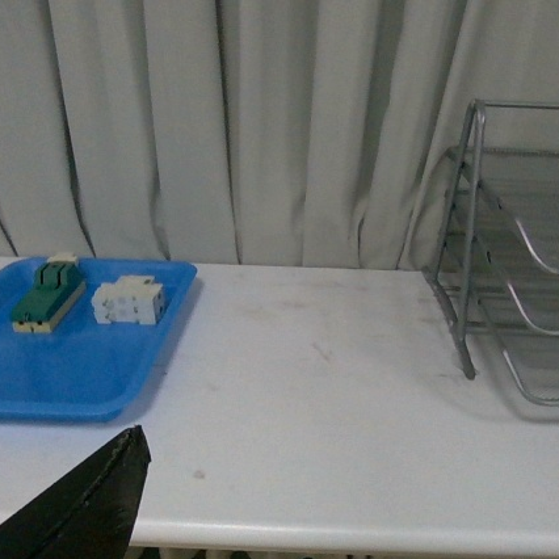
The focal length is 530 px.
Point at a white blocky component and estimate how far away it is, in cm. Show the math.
Location: (135, 298)
Endpoints: (92, 300), (164, 300)
Size in the image = 164 − 92 = 72 px
Actual size ≈ 8.4 cm
Depth = focal length × actual size / size in the image = 530 × 8.4 / 72 = 61.8 cm
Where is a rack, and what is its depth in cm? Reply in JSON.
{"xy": [529, 248], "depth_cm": 43.6}
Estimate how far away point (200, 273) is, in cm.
77.9
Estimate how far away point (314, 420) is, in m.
0.501
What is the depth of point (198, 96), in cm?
64.8
